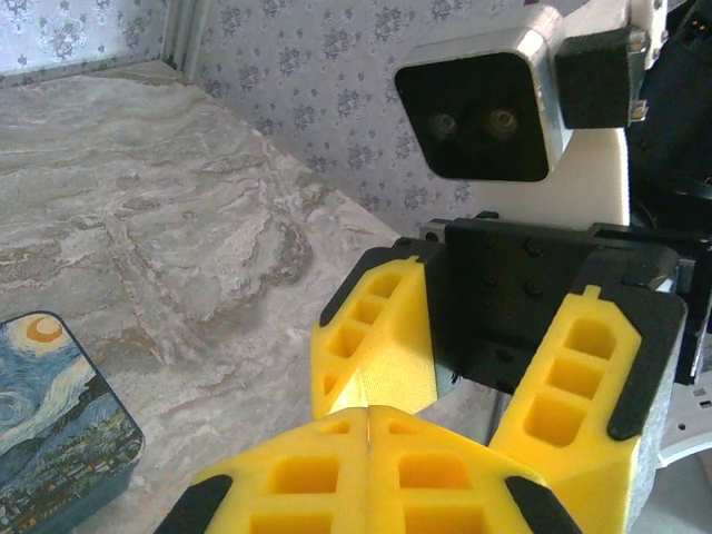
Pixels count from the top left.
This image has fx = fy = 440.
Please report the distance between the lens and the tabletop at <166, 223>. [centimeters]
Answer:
I'd say 49.6 centimeters.
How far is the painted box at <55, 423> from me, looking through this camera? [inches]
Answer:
Looks like 10.4 inches.
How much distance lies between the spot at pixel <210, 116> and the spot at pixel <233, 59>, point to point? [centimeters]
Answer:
About 12.7 centimeters, straight-line.
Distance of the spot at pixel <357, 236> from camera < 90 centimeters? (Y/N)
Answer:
Y.
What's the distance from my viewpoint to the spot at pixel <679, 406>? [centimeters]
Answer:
Close to 34.3 centimeters.
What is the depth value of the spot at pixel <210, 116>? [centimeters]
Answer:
Looks like 66.2 centimeters.
